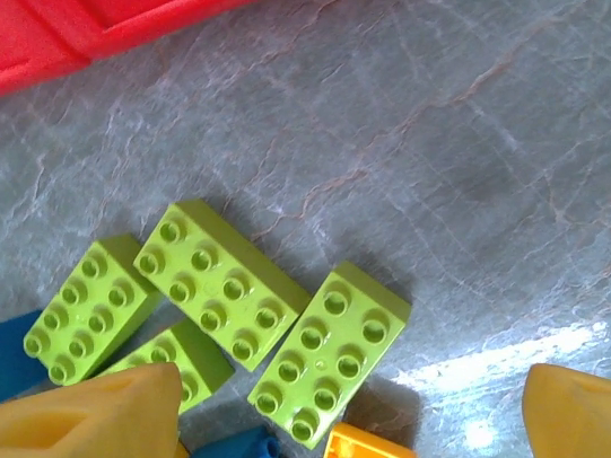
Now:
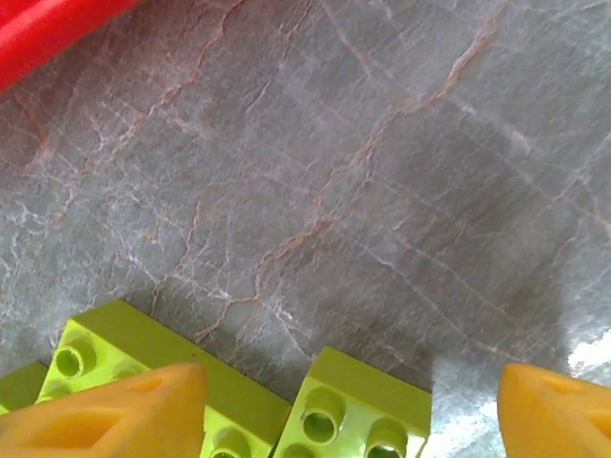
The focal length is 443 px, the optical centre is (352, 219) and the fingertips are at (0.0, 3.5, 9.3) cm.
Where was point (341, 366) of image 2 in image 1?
[354, 271]
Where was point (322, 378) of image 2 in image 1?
[342, 275]
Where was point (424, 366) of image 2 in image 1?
[411, 285]
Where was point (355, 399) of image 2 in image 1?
[361, 293]
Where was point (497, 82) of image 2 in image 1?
[503, 98]
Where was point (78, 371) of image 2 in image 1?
[175, 239]
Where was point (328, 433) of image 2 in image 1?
[339, 310]
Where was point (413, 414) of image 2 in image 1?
[398, 309]
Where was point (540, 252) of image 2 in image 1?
[507, 221]
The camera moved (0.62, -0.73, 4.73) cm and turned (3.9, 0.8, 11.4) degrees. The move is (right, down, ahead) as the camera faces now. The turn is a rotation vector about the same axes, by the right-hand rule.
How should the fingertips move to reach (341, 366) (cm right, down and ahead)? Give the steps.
In image 1: (354, 271)
Lens distortion: small
With the camera's turn undone = (354, 271) rotated by (-3.9, -0.8, -11.4) degrees = (361, 301)
Shift in y = 301 − 366 = -65 px
Pixels from centre = 301 − 219 = 82 px
Depth = (focal length × move down − pixels from centre × move ahead) / shift = (443 × (-0.73) − 82 × 4.73) / (-65) = (-323.39 − 387.86) / (-65) = -711.25 / (-65) = 10.9 cm
Right of the camera = (x − centre x) × depth / focal length = (341 − 352) × 10.9 / 443 = -0.3 cm
Down from the camera = (y − centre y) × depth / focal length = (366 − 219) × 10.9 / 443 = 3.6 cm
From the fingertips = (right, down, depth) − fingertips = (-0.3, 3.6, 10.9) − (0.0, 3.5, 9.3) = (-0.3, 0.1, 1.6) cm
Would closing now pinch that exact spot? maybe
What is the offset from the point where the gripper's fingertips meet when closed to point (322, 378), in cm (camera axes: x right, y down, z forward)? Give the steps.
In image 1: (342, 275)
Lens distortion: small
With the camera's turn undone = (342, 275) rotated by (-3.9, -0.8, -11.4) degrees = (350, 307)
Shift in y = 307 − 378 = -71 px
Pixels from centre = 307 − 219 = 88 px
Depth = (focal length × move down − pixels from centre × move ahead) / shift = (443 × (-0.73) − 88 × 4.73) / (-71) = (-323.39 − 416.24) / (-71) = -739.63 / (-71) = 10.4 cm
Right of the camera = (x − centre x) × depth / focal length = (322 − 352) × 10.4 / 443 = -0.7 cm
Down from the camera = (y − centre y) × depth / focal length = (378 − 219) × 10.4 / 443 = 3.7 cm
From the fingertips = (right, down, depth) − fingertips = (-0.7, 3.7, 10.4) − (0.0, 3.5, 9.3) = (-0.7, 0.2, 1.1) cm
Would closing now pinch that exact spot? maybe
